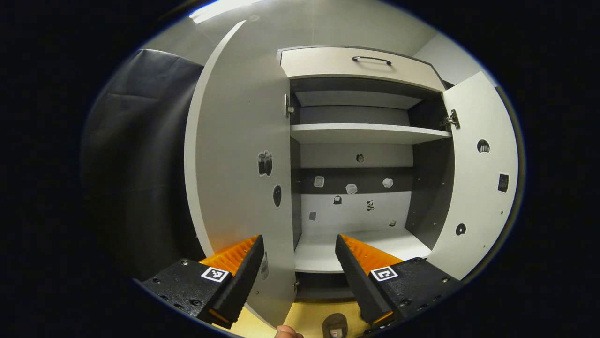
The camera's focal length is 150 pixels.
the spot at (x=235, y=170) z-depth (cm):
13.9
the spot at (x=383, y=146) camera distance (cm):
53.7
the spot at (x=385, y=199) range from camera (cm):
55.0
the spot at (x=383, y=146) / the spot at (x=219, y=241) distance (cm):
62.4
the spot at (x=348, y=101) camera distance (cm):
51.3
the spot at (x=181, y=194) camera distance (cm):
52.9
